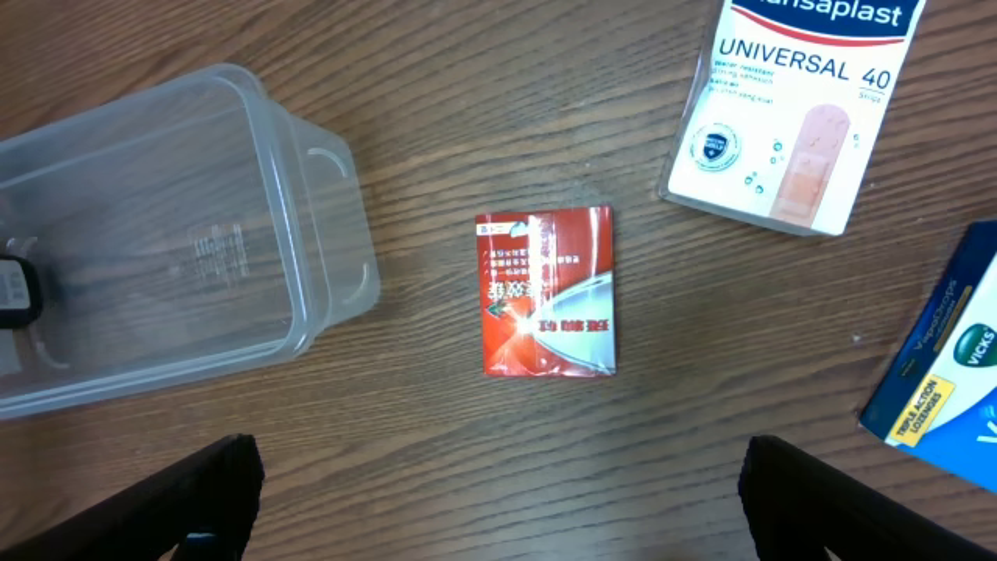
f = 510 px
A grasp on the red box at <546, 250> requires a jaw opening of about 0.068 m.
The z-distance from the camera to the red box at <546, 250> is 0.259 m.
